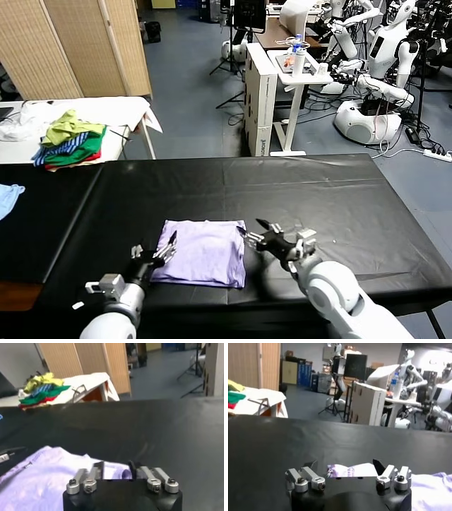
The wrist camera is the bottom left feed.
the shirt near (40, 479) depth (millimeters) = 276
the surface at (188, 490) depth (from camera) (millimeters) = 234
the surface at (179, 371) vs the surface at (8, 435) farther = surface at (179, 371)
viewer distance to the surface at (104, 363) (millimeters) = 2114
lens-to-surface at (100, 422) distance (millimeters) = 497
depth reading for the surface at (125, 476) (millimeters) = 249
